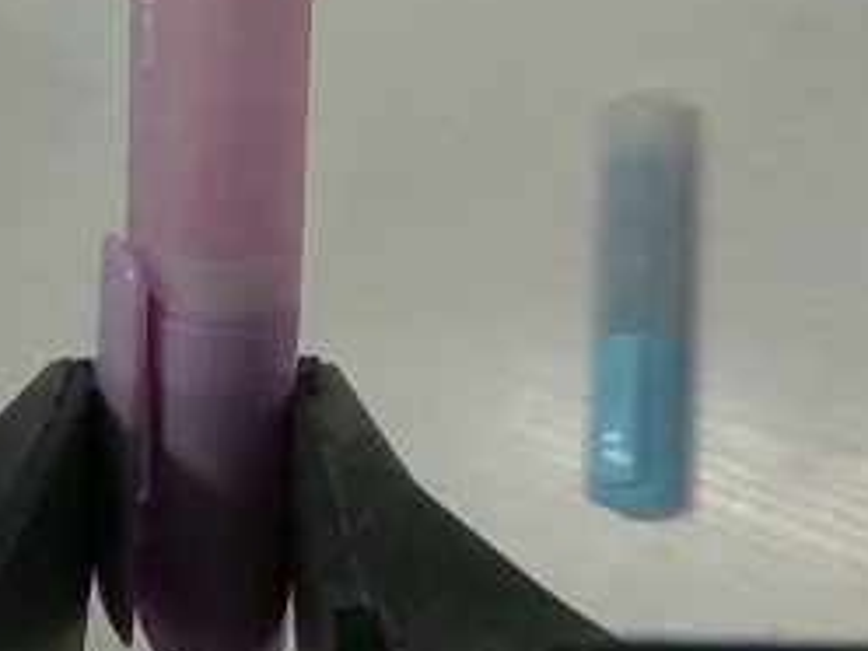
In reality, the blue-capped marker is 2.6 cm wide.
